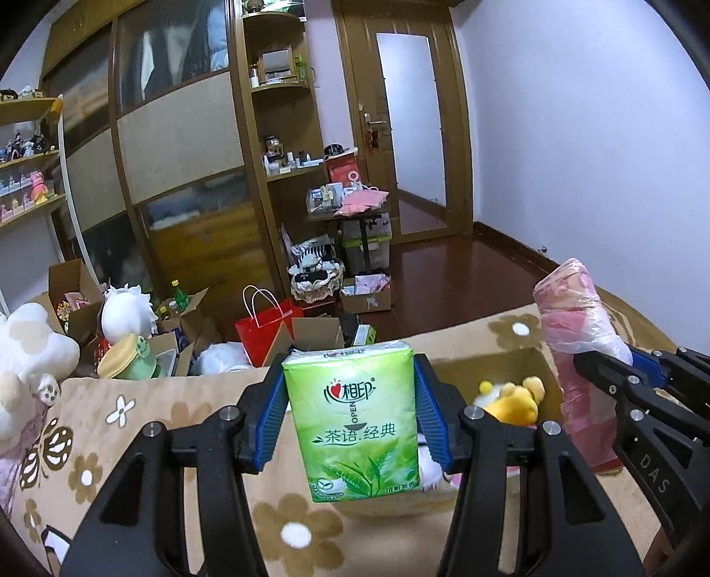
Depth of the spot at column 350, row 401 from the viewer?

Around 0.10 meters.

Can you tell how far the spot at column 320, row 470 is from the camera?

Depth: 0.10 meters.

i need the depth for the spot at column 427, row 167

It's about 1.86 meters away.

